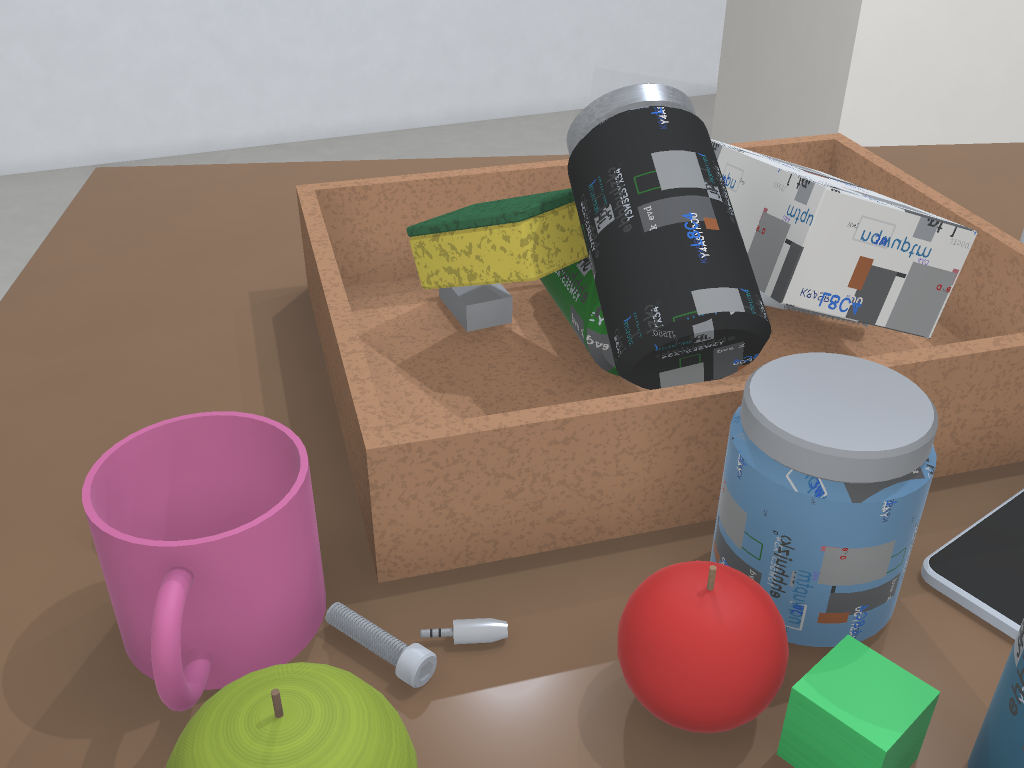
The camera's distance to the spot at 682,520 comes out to 19.2 inches.
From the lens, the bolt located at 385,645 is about 16.1 inches away.
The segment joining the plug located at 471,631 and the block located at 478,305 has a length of 10.4 inches.
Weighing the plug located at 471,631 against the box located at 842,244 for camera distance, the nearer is the plug.
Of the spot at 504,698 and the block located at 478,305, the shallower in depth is the spot at 504,698.
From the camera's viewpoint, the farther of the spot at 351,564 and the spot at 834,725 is the spot at 351,564.
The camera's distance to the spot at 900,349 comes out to 24.6 inches.
